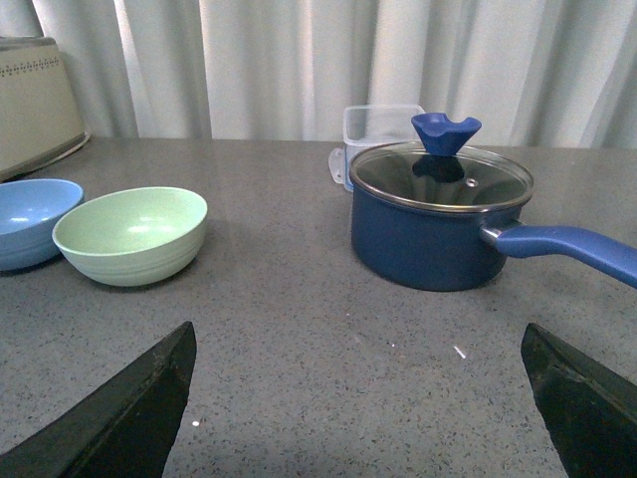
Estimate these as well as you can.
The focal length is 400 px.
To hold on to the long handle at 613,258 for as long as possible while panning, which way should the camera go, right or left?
Right
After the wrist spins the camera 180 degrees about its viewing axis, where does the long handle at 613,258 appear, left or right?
Left
